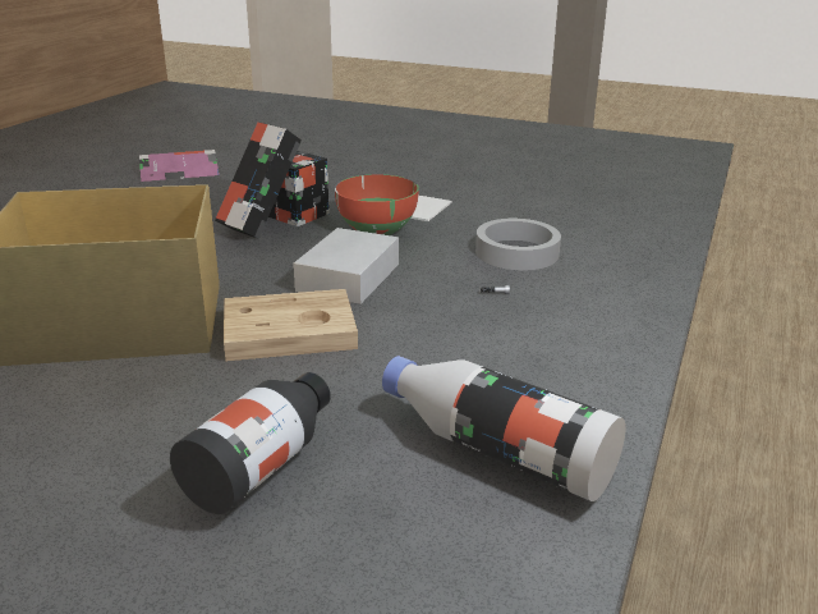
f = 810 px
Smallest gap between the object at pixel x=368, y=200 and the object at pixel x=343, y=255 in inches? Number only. 1.5
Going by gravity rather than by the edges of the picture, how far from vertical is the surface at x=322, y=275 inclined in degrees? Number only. 1
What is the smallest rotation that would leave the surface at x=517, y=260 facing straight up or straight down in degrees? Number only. 90
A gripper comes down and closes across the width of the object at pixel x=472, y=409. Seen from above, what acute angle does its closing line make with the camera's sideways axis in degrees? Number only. 54
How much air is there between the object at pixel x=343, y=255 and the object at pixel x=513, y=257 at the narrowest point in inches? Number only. 3.7
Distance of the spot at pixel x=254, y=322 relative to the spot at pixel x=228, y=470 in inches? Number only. 9.5
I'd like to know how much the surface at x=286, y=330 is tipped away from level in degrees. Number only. 1
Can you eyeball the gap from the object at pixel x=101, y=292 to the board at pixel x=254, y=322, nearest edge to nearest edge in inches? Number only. 0.4
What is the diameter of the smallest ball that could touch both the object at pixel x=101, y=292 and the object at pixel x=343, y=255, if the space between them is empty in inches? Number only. 3.1
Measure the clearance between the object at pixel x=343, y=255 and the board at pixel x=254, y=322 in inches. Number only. 0.3
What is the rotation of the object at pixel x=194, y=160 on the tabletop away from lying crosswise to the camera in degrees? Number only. 17
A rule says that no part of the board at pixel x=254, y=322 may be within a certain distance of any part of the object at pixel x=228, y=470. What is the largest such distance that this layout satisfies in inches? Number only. 3.7
